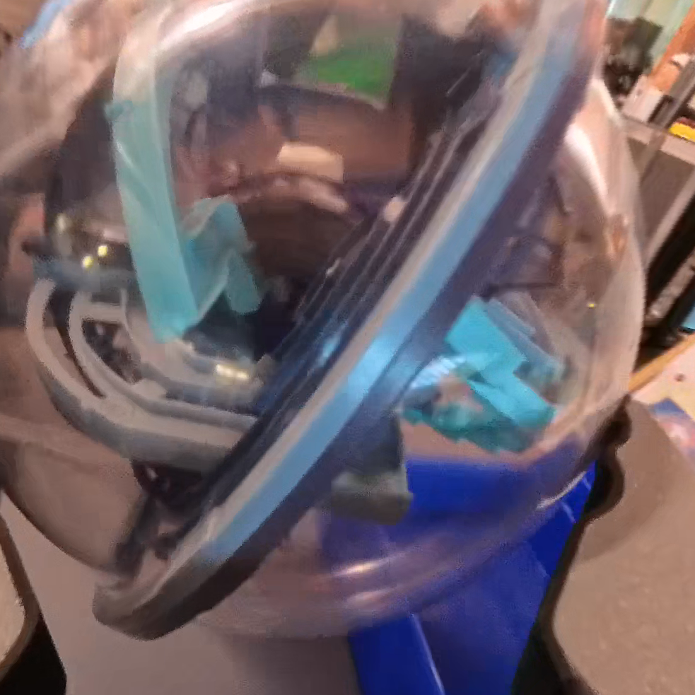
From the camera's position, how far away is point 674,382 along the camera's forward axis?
484mm

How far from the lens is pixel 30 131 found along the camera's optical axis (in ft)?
0.315

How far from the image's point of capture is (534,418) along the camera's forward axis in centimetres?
9.9

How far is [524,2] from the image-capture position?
9.6cm

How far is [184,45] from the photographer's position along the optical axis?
9.6 cm

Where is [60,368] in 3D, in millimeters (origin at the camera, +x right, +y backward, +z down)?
(-47, -88, 4)

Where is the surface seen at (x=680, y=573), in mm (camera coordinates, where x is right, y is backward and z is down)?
(45, -80, 32)

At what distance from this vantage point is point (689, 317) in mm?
794

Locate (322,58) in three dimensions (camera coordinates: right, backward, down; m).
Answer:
(-0.005, -0.100, -0.045)

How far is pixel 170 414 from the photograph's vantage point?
0.083 meters

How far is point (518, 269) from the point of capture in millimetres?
96

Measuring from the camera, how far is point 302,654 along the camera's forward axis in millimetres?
333
